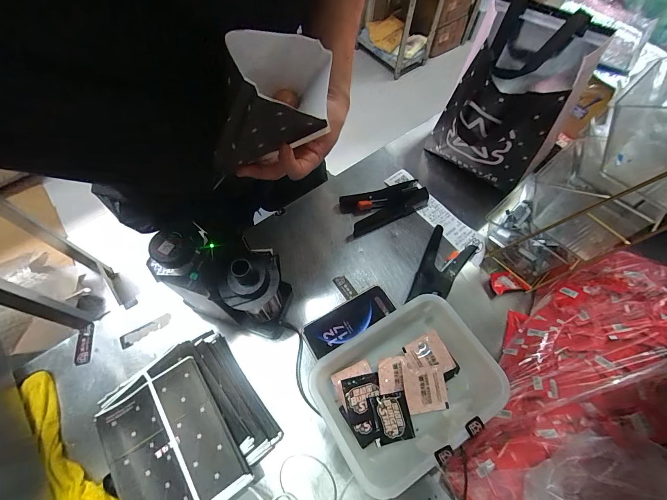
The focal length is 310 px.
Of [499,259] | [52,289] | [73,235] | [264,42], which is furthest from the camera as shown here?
[73,235]

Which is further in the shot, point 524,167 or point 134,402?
point 524,167

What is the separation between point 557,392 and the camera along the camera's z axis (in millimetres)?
438

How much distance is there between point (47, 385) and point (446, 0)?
2294 millimetres

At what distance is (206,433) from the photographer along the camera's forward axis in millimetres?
420

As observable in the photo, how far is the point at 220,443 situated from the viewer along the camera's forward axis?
16.36 inches

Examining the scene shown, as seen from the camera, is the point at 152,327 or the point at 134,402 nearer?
the point at 134,402

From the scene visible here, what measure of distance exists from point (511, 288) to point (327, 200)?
0.383 m

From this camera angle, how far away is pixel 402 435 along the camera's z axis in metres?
0.450

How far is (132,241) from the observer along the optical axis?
1.376 m

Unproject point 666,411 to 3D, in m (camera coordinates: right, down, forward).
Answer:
(0.428, 0.208, 0.400)

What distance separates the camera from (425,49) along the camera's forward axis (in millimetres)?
1879

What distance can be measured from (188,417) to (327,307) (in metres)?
0.259

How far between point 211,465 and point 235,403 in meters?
0.076

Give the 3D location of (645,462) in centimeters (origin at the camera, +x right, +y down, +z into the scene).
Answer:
(35.4, 24.1, 35.2)

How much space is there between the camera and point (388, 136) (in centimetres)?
239.2

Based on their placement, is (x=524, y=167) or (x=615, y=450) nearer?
(x=615, y=450)

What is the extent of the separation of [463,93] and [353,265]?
1.172 ft

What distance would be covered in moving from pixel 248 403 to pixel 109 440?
0.598 ft

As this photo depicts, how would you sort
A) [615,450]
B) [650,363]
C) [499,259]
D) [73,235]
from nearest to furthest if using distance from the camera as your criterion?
1. [615,450]
2. [650,363]
3. [499,259]
4. [73,235]

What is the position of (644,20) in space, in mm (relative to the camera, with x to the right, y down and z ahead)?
(682, -503, 683)

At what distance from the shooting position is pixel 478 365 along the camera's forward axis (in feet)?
1.539

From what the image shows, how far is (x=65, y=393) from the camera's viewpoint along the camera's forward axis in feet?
1.558
